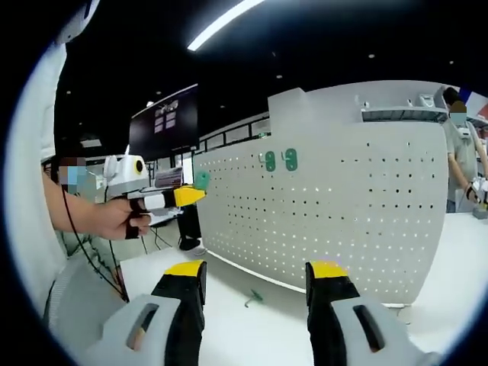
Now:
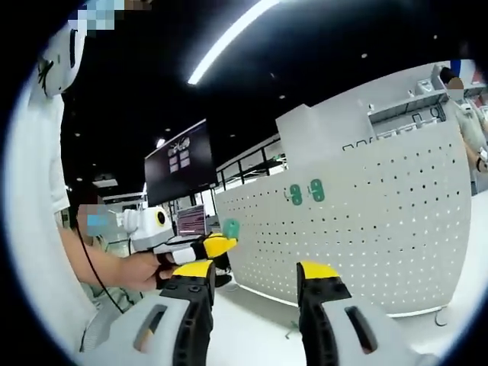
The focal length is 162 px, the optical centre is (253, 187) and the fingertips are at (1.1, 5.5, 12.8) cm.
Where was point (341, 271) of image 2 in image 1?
[306, 244]
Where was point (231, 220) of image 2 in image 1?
[202, 173]
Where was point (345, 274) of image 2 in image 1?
[309, 247]
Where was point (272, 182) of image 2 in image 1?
[249, 147]
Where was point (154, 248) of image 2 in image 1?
[128, 194]
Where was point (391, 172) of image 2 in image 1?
[368, 156]
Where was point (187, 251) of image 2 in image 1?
[158, 197]
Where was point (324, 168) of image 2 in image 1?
[302, 139]
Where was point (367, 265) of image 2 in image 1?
[331, 243]
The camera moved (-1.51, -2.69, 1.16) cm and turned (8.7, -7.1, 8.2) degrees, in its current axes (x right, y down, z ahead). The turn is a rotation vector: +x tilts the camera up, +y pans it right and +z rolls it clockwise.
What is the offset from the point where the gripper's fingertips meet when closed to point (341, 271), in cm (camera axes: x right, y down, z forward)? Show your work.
Match in image 1: (306, 244)
Lens distortion: too large to triangulate
Depth by eye ≈ 26.4 cm
Right of the camera ≈ 18.3 cm
Down from the camera ≈ 17.4 cm
From the fingertips = (right, down, depth) - fingertips = (18.3, 17.4, 26.4) - (1.1, 5.5, 12.8) = (17.2, 11.9, 13.6) cm
Between the fingers? no
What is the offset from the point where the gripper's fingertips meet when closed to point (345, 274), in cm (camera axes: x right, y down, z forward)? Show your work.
Match in image 1: (309, 247)
Lens distortion: too large to triangulate
Depth by eye ≈ 25.7 cm
Right of the camera ≈ 18.9 cm
Down from the camera ≈ 17.7 cm
From the fingertips = (right, down, depth) - fingertips = (18.9, 17.7, 25.7) - (1.1, 5.5, 12.8) = (17.8, 12.2, 12.9) cm
Between the fingers? no
